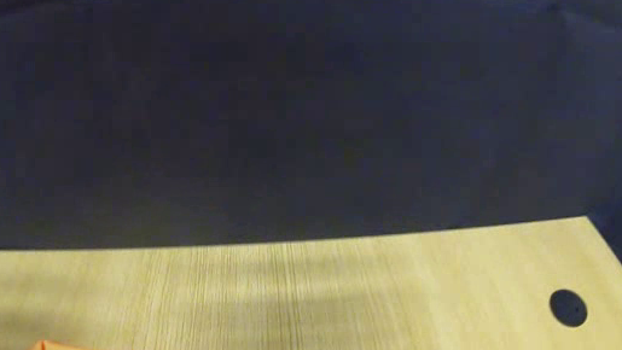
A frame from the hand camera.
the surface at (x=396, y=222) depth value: 40.6 cm.
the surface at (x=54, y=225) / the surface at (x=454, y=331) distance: 42.8 cm.
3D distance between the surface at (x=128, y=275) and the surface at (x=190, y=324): 9.9 cm.
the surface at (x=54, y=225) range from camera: 34.9 cm.
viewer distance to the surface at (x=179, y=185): 33.4 cm.
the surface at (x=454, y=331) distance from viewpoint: 31.7 cm.
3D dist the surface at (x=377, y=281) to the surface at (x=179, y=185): 21.8 cm.
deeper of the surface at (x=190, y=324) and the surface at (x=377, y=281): The surface at (x=377, y=281).
